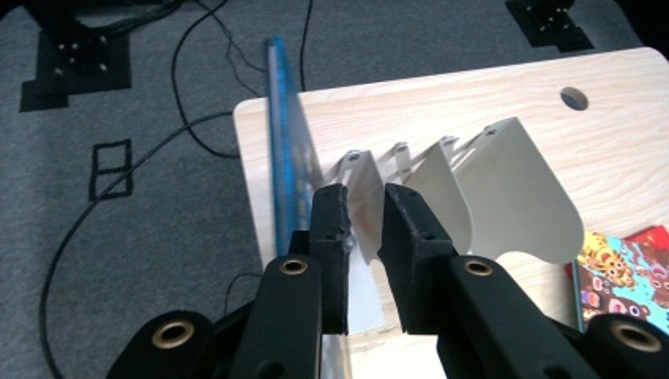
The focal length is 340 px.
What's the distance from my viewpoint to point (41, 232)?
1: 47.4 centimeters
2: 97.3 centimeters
2
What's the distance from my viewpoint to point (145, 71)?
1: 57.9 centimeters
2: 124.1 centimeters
2
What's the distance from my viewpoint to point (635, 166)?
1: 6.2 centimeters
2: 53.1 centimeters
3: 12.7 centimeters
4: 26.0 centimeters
2
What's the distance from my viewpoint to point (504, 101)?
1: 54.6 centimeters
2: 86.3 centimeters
1
